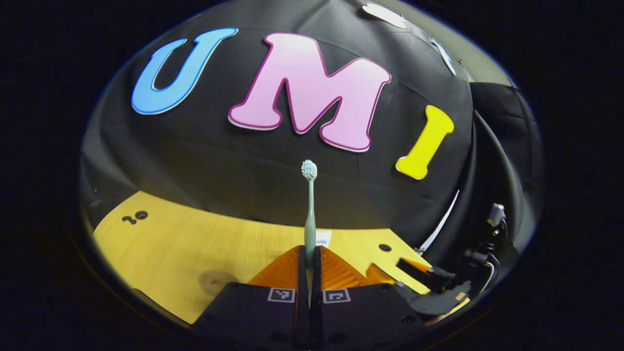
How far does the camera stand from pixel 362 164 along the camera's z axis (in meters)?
0.439

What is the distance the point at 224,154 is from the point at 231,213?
22.1 cm

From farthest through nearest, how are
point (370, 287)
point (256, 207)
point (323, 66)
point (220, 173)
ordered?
1. point (256, 207)
2. point (220, 173)
3. point (323, 66)
4. point (370, 287)

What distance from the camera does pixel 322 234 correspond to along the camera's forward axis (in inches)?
11.30

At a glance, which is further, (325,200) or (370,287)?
(325,200)

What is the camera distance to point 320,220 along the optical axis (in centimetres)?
50.5

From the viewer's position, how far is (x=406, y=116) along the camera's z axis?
1.284 ft

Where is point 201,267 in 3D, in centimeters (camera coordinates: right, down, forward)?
(-24.4, 22.3, 22.3)

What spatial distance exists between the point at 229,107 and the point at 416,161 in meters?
0.605

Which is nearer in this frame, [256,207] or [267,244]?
[267,244]

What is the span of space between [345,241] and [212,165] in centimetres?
49.1

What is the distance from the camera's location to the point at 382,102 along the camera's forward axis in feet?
1.183

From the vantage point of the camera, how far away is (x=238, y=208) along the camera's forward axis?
17.07 inches

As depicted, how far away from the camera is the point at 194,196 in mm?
379

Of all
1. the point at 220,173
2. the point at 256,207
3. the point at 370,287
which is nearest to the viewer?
the point at 370,287

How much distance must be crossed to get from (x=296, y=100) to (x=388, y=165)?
0.356 m

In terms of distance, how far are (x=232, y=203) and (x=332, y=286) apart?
1.397ft

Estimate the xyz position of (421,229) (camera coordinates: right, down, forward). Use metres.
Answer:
(0.623, 0.328, 0.683)

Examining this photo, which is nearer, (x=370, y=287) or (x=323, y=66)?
(x=370, y=287)

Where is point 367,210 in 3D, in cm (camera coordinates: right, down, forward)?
(20.1, 12.9, 53.0)

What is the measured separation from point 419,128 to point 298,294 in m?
0.585

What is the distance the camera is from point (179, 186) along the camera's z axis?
1.141 ft

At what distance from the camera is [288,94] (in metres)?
0.306
